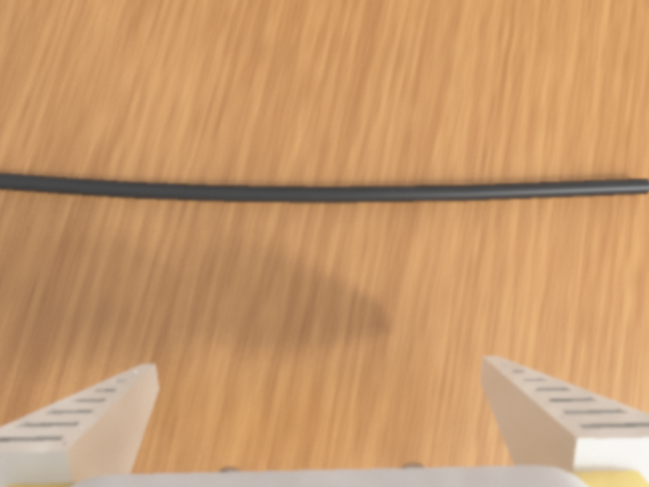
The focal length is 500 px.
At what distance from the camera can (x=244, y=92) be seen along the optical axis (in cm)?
19.2

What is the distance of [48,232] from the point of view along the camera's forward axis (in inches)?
6.93

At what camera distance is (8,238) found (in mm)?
175

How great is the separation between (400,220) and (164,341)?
0.312ft

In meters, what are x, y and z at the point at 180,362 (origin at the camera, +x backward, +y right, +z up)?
(-0.172, -0.050, -0.041)

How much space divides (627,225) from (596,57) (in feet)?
0.228

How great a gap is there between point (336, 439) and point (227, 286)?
6.5cm

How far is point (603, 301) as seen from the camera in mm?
189

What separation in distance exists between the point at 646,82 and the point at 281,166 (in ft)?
0.494

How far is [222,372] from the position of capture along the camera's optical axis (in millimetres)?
173

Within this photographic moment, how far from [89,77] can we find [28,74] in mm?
22

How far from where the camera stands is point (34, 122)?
0.183 meters

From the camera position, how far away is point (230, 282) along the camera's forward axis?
7.03 inches

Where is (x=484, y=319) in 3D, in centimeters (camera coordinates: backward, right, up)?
(-18.4, 5.8, -2.7)

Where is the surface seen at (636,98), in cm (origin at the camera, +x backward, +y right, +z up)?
(-20.5, 12.4, 5.7)

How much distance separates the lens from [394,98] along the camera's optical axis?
7.73 inches

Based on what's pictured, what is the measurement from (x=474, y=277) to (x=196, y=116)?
119mm

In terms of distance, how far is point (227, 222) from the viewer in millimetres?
182
